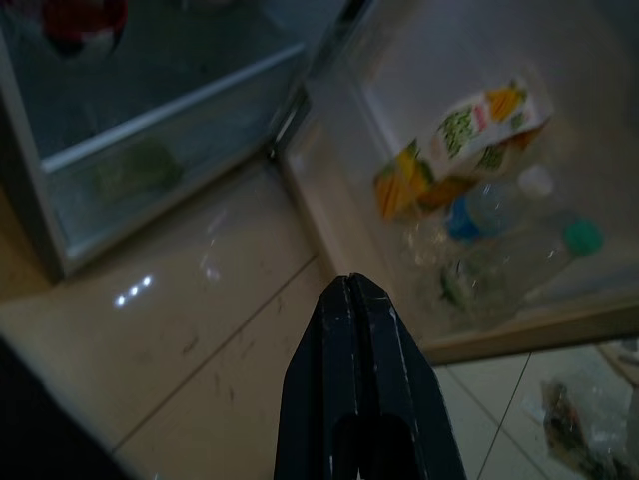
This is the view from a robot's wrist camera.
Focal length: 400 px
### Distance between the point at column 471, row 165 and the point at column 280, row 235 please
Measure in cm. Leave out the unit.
50.2

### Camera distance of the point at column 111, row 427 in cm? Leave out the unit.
57.0

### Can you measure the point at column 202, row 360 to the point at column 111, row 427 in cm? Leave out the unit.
16.0

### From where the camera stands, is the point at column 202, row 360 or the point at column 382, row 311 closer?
point at column 382, row 311

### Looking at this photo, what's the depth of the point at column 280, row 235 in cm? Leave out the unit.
82.5

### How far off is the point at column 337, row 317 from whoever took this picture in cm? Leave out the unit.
8.4

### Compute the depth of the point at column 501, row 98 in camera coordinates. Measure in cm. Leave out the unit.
36.7

